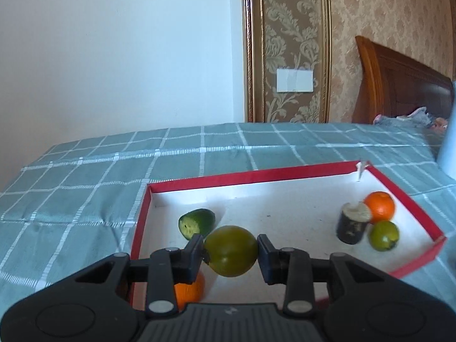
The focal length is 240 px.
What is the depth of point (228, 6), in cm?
68.6
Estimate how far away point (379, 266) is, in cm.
19.5
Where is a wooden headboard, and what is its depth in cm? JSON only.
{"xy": [398, 84], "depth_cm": 99.8}
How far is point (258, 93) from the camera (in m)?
0.789
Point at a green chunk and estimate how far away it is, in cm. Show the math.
Position in the image: (201, 220)
Edge pixels: (178, 227), (215, 220)
Size in the image = sqrt((215 - 178)**2 + (227 - 220)**2) = 38 px
Actual size ~ 3.9 cm
Depth = focal length * actual size / size in the image = 240 * 3.9 / 38 = 24.6 cm
